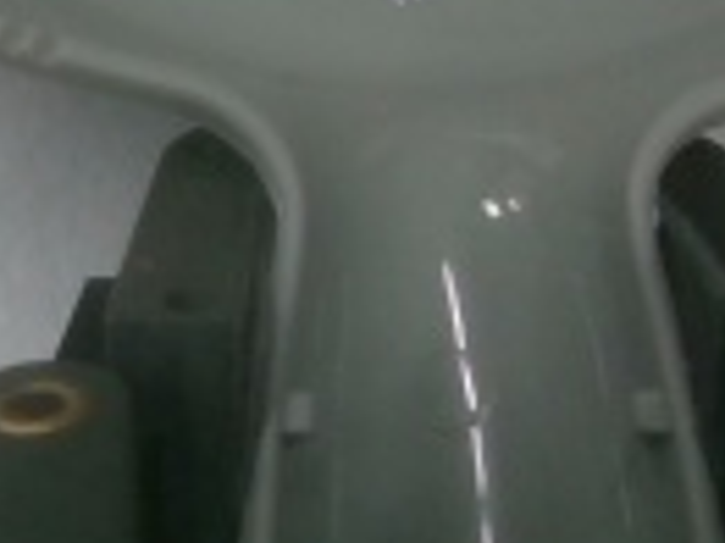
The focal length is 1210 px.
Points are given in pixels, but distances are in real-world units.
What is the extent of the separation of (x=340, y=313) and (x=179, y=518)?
0.02 metres

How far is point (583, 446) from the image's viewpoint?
0.260 ft

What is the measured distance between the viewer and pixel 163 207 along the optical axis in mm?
88

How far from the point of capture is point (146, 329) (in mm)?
75

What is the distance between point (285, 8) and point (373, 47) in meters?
0.01

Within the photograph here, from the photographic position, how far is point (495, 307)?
0.276ft

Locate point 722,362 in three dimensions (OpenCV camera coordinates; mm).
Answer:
(22, 6, 77)

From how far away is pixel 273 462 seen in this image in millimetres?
79

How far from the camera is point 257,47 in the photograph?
0.12 m

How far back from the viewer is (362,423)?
0.267ft

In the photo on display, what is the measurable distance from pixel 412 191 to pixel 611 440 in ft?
0.08

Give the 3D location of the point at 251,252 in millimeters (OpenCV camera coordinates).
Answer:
(-8, -1, 84)

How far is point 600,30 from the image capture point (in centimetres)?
11.7

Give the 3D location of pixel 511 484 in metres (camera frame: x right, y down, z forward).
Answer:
(0.009, 0.013, 0.078)

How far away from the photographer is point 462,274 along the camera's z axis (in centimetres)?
8.6
